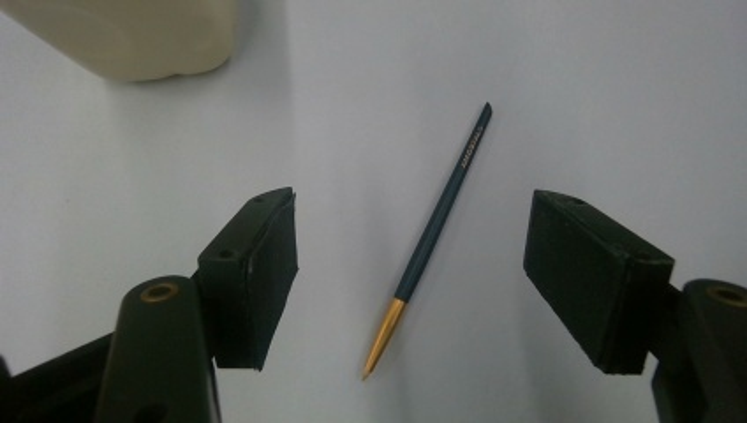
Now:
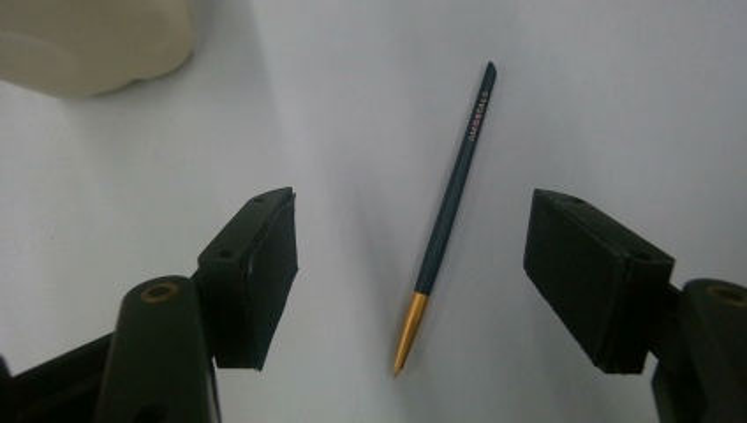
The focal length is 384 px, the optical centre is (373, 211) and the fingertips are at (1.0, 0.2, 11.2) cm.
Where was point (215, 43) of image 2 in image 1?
[251, 53]
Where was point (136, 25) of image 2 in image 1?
[189, 22]
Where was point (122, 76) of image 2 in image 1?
[165, 69]
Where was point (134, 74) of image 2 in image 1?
[176, 69]
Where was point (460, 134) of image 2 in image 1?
[454, 159]
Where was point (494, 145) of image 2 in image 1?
[483, 173]
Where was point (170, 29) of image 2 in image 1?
[214, 31]
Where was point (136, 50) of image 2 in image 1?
[183, 45]
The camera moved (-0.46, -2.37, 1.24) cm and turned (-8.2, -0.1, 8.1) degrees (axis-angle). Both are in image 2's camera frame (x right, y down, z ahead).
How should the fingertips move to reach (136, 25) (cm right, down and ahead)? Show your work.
In image 1: (189, 22)
Lens distortion: small
Without the rotation = (189, 22) rotated by (8.2, 0.1, -8.1) degrees = (144, -20)
Shift in y = -20 - 25 = -45 px
Pixels from centre = -20 - 211 = -231 px
Depth = (focal length * move down - pixels from centre * move ahead) / shift = (384 * (-2.37) - (-231) * 1.24) / (-45) = (-910.08 - (-286.44)) / (-45) = -623.64 / (-45) = 13.9 cm
Right of the camera = (x - centre x) * depth / focal length = (136 - 373) * 13.9 / 384 = -8.6 cm
Down from the camera = (y - centre y) * depth / focal length = (25 - 211) * 13.9 / 384 = -6.7 cm
Offset = (right, down, depth) - fingertips = (-8.6, -6.7, 13.9) - (1.0, 0.2, 11.2) = (-9.6, -6.9, 2.7) cm
If I closed now, would that point be between the fingertips? no
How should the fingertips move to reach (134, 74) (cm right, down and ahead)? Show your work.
In image 1: (176, 69)
Lens distortion: small
Without the rotation = (176, 69) rotated by (8.2, 0.1, -8.1) degrees = (142, 35)
Shift in y = 35 - 74 = -39 px
Pixels from centre = 35 - 211 = -176 px
Depth = (focal length * move down - pixels from centre * move ahead) / shift = (384 * (-2.37) - (-176) * 1.24) / (-39) = (-910.08 - (-218.24)) / (-39) = -691.84 / (-39) = 17.7 cm
Right of the camera = (x - centre x) * depth / focal length = (134 - 373) * 17.7 / 384 = -11.0 cm
Down from the camera = (y - centre y) * depth / focal length = (74 - 211) * 17.7 / 384 = -6.3 cm
Offset = (right, down, depth) - fingertips = (-11.0, -6.3, 17.7) - (1.0, 0.2, 11.2) = (-12.0, -6.5, 6.5) cm
If I closed now, would that point be between the fingertips? no
